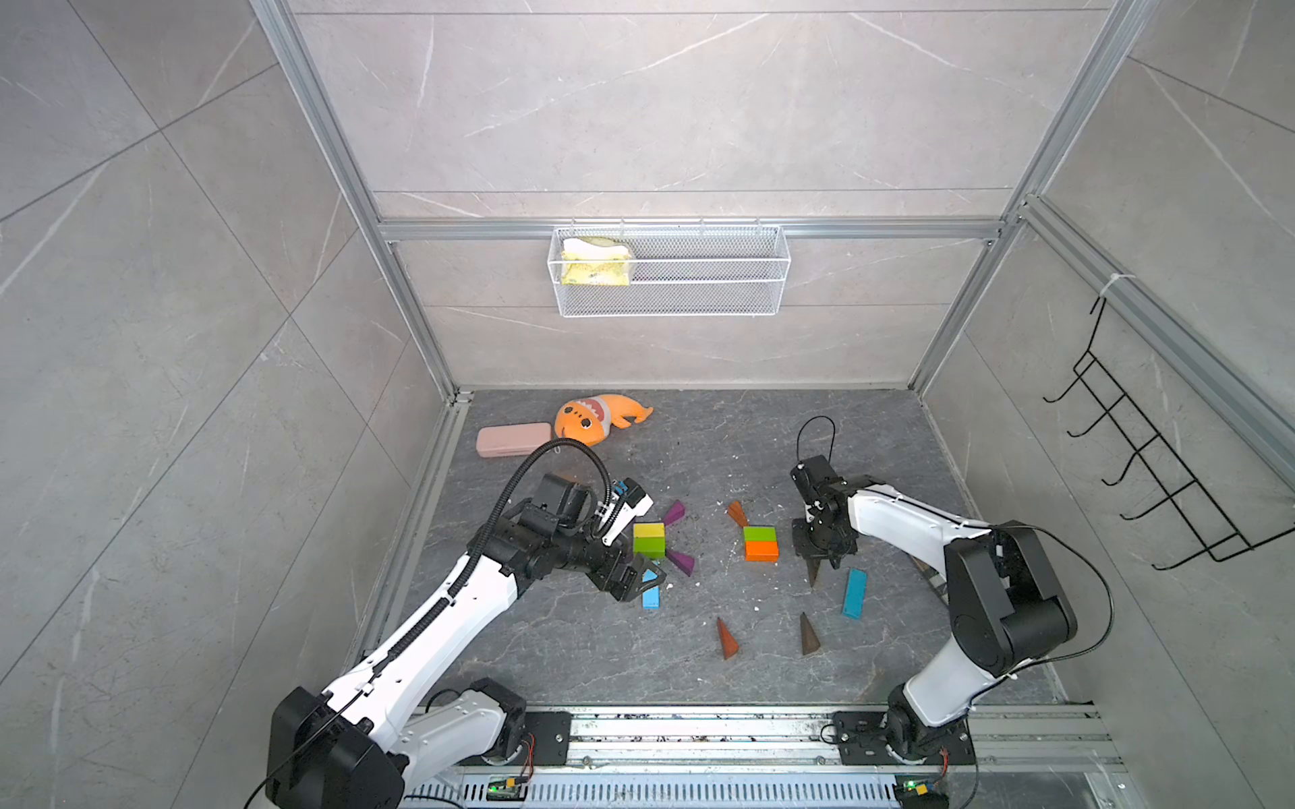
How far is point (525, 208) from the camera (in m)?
0.921
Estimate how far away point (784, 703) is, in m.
0.787
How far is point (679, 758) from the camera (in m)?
0.743
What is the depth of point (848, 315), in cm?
110.4
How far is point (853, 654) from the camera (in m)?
0.833
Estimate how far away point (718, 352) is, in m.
1.190
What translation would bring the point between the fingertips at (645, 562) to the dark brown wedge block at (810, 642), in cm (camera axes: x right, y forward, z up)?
27.3, 6.5, -15.0
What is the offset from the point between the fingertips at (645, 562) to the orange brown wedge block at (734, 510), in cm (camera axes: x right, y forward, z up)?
17.3, 23.6, 4.1
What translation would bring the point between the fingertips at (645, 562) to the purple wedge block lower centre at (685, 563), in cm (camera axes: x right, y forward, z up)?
7.0, 16.8, -4.8
